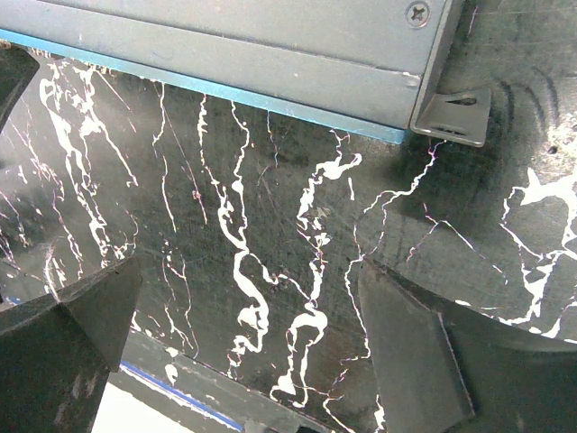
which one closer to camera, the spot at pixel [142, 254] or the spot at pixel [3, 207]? the spot at pixel [142, 254]
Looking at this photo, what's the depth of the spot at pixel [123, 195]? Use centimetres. 26.1 centimetres
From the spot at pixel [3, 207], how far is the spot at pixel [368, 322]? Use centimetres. 37.0 centimetres
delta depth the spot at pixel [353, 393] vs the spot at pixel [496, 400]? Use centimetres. 18.7 centimetres
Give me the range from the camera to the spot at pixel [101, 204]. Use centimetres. 27.8 centimetres
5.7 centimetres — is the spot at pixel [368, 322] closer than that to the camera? no
